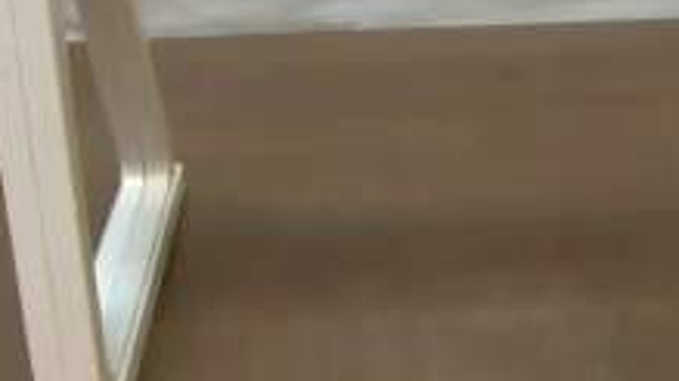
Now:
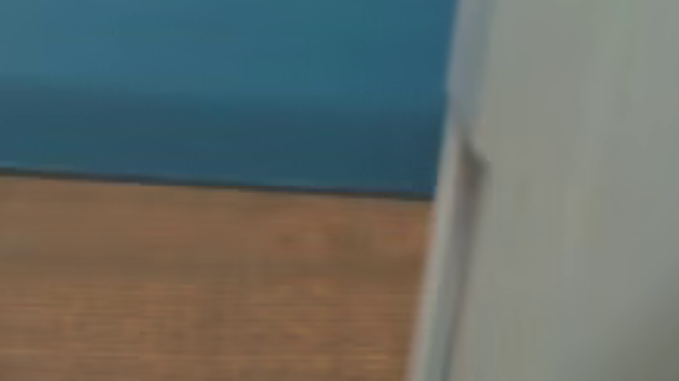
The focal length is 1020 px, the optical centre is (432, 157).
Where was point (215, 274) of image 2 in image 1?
[499, 97]
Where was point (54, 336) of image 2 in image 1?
[415, 126]
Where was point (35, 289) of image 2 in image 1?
[395, 110]
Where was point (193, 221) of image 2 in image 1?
[477, 78]
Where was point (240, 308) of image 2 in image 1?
[520, 109]
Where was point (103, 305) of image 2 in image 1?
[438, 113]
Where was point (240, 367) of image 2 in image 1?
[529, 131]
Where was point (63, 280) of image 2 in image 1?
[410, 105]
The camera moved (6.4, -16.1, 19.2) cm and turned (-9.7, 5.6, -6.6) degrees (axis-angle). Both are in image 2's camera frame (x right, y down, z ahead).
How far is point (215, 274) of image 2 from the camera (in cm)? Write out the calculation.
Same point in image 1: (499, 97)
Lens distortion: small
With the camera's turn undone = (499, 97) rotated by (9.7, -5.6, 6.6) degrees = (416, -77)
Disparity in y = -77 − 274 = -351 px
Pixels from centre = -77 − 157 = -234 px
Depth = (focal length × move down − pixels from centre × move ahead) ÷ disparity = (1020 × (-16.1) − (-234) × 19.2) ÷ (-351) = (-16422 − (-4492.8)) ÷ (-351) = -11929.2 ÷ (-351) = 34.0 cm
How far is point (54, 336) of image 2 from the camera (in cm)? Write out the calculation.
Same point in image 1: (415, 126)
Lens distortion: small
With the camera's turn undone = (415, 126) rotated by (9.7, -5.6, 6.6) degrees = (327, -58)
Disparity in y = -58 − 336 = -394 px
Pixels from centre = -58 − 157 = -215 px
Depth = (focal length × move down − pixels from centre × move ahead) ÷ disparity = (1020 × (-16.1) − (-215) × 19.2) ÷ (-394) = (-16422 − (-4128)) ÷ (-394) = -12294 ÷ (-394) = 31.2 cm
